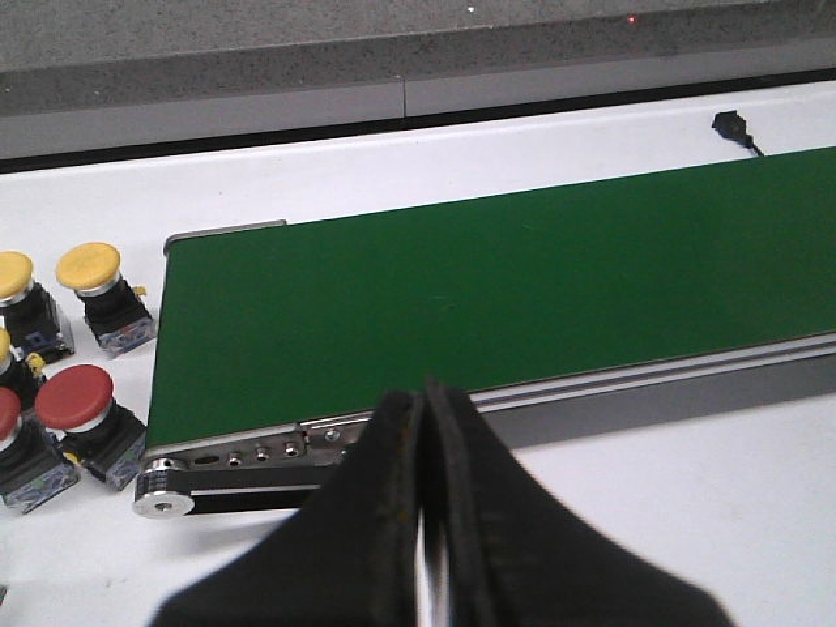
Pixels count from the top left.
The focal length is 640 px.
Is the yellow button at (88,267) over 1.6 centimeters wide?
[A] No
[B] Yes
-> [B]
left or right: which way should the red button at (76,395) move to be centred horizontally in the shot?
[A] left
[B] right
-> [B]
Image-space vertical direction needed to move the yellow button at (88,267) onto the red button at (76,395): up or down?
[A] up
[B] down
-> [B]
